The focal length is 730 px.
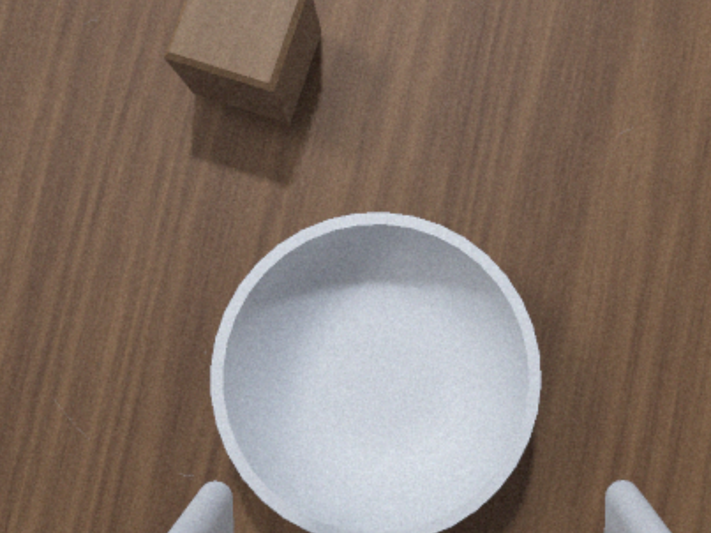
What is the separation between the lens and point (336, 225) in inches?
7.32

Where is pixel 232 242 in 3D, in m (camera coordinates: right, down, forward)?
(-0.035, -0.007, 0.212)

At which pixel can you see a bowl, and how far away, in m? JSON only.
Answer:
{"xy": [374, 378], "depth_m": 0.201}

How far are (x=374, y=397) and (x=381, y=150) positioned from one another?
0.070m

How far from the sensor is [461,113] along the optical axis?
0.212 m

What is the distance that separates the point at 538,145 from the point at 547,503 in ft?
0.333

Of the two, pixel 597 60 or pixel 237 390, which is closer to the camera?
pixel 237 390

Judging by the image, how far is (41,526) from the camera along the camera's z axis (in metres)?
0.206

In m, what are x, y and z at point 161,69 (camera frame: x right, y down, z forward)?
(-0.056, -0.057, 0.219)

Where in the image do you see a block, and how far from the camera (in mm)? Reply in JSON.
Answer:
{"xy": [246, 39], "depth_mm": 188}

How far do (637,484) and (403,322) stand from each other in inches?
3.13

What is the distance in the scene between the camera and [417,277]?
0.653ft

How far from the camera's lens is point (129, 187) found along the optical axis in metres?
0.216

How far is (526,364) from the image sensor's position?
179 mm

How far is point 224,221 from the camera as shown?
0.698 feet

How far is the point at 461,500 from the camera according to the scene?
0.178 m

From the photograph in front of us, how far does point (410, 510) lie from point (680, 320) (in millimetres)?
93
